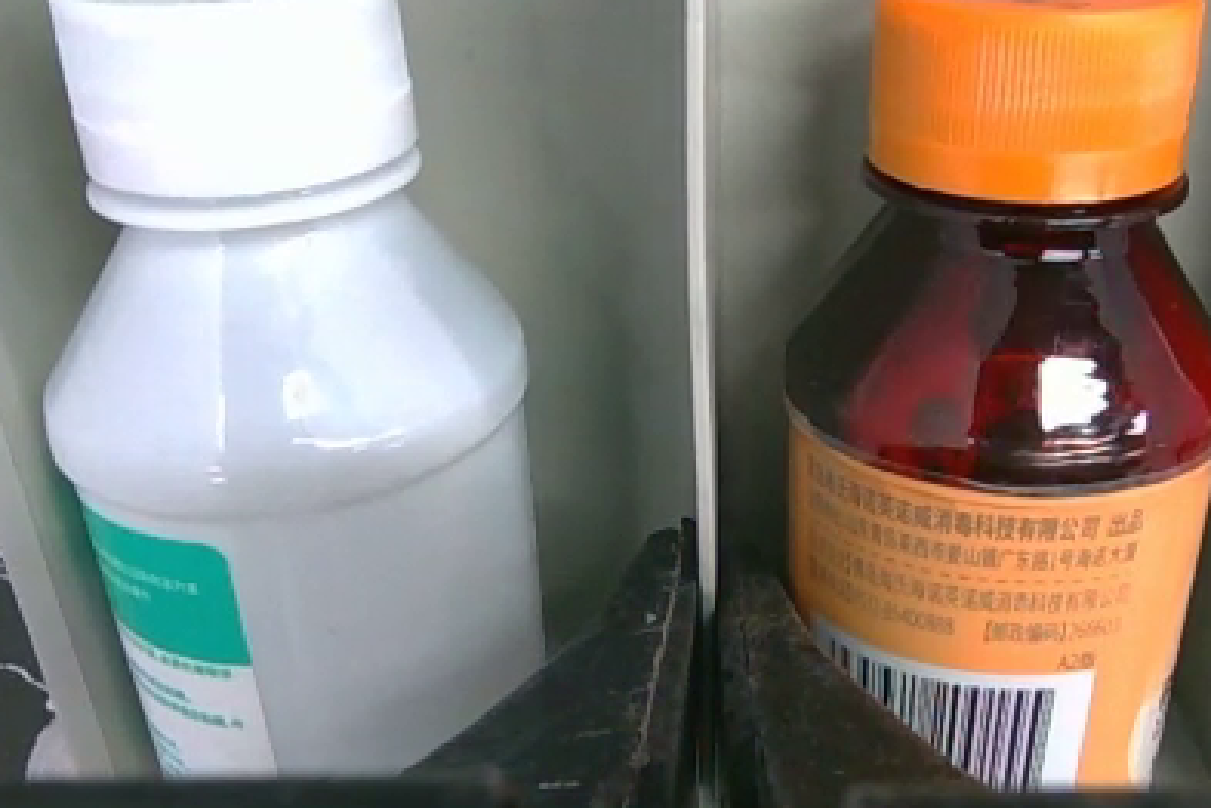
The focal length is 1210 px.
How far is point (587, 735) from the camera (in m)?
0.082
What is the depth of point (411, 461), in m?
0.109
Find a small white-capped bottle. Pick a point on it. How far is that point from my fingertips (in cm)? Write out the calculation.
Where the fingertips would meet: at (708, 548), depth: about 14.9 cm
Small white-capped bottle: at (291, 383), depth: about 10.6 cm
Forward = object depth - fingertip depth = 10.6 - 14.9 = -4.3 cm
Right of the fingertips: about -3.6 cm
Down from the fingertips: about -2.0 cm
Distance = sqrt(forward^2 + right^2 + down^2) = sqrt((-4.3)^2 + (-3.6)^2 + (-2.0)^2) = 6.0 cm
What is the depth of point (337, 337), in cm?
10.7
